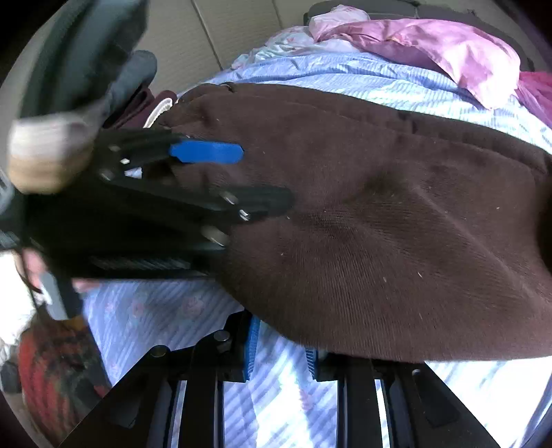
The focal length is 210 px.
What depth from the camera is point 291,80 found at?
13.44 inches

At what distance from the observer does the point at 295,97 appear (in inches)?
6.97

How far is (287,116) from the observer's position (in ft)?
0.540

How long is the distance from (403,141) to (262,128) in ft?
0.375

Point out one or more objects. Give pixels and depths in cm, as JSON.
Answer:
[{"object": "pants", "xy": [379, 214], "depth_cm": 9.9}]

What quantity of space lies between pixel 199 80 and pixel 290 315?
5.795 ft

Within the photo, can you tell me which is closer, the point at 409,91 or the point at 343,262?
the point at 343,262

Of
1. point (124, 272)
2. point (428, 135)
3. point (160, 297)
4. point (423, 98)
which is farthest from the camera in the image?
point (423, 98)

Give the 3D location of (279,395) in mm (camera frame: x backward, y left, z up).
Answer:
(-100, 0, -94)

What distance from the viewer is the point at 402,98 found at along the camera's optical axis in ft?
0.690

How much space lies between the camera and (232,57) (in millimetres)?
1264

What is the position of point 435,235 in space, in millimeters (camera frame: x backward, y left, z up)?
(-82, -75, 1)

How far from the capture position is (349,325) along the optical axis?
0.235 ft

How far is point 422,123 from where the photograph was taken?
0.129m

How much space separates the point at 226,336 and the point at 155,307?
0.111m

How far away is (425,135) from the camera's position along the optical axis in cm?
12.7

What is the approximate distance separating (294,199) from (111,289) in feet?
0.739

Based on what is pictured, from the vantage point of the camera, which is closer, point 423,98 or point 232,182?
point 232,182
